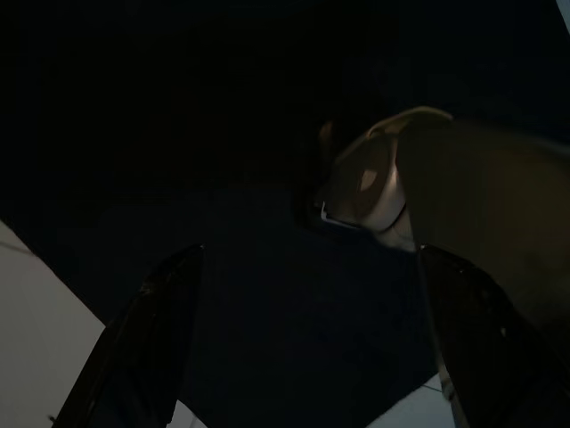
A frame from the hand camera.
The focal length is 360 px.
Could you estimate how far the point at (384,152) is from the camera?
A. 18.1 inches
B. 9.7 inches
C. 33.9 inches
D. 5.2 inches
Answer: B.
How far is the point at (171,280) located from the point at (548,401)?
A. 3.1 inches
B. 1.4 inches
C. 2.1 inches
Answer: A.
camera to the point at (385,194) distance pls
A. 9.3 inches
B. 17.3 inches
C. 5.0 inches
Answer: A.
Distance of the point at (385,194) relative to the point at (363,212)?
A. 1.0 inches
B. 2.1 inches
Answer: A.
